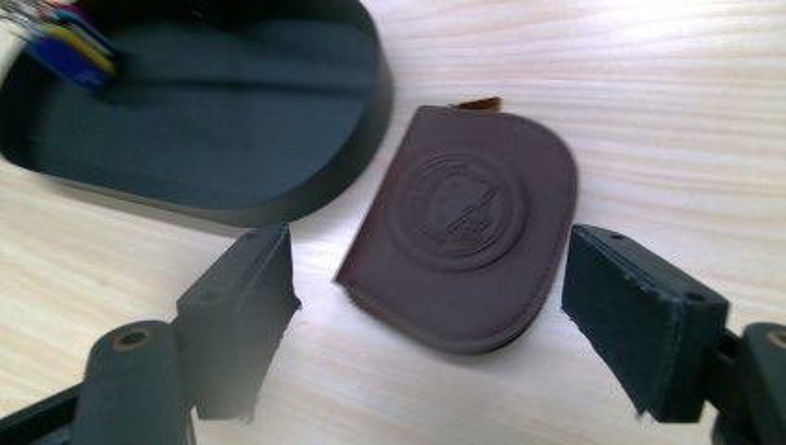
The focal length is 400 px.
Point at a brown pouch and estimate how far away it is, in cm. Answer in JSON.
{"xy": [451, 262], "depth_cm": 16.4}
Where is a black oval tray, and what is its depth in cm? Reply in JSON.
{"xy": [230, 132], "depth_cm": 25.3}
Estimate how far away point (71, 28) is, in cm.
26.9
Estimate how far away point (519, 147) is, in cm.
17.5
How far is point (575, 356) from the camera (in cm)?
16.6
